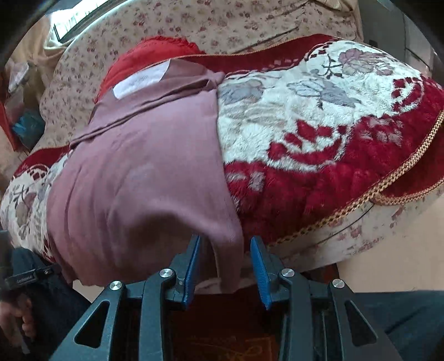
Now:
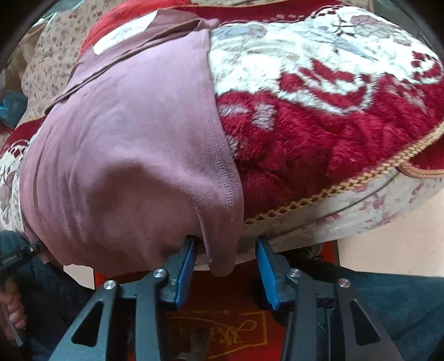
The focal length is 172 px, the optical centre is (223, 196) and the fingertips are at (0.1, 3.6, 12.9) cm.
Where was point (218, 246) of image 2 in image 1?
[226, 269]
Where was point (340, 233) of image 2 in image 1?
[325, 260]
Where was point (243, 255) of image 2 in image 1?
[246, 279]
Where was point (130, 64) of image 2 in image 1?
[153, 121]
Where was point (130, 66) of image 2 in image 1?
[153, 123]
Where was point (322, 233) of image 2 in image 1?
[307, 261]
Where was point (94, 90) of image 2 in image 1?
[123, 141]
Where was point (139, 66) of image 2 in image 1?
[161, 126]
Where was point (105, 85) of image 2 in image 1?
[134, 139]
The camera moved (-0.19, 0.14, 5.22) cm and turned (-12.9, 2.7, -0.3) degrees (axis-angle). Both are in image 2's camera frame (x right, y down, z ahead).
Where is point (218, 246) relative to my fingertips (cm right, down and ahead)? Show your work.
In image 1: (226, 269)
Lens distortion: too large to triangulate
Depth by eye ≈ 10.3 cm
Right of the camera = (x − centre x) × depth ÷ focal length = (218 − 223) × 10.3 ÷ 172 = -0.3 cm
Down from the camera = (y − centre y) × depth ÷ focal length = (246 − 196) × 10.3 ÷ 172 = 3.0 cm
From the fingertips = (right, down, depth) − fingertips = (-0.3, 3.0, 10.3) − (0.1, 3.6, 12.9) = (-0.4, -0.6, -2.6) cm
Between the fingers? maybe
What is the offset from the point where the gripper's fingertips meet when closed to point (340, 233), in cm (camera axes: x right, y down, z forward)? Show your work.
In image 1: (325, 260)
Lens distortion: too large to triangulate
Depth by eye ≈ 13.6 cm
Right of the camera ≈ 11.4 cm
Down from the camera ≈ 3.5 cm
From the fingertips = (right, down, depth) − fingertips = (11.4, 3.5, 13.6) − (0.1, 3.6, 12.9) = (11.3, -0.1, 0.7) cm
Between the fingers? no
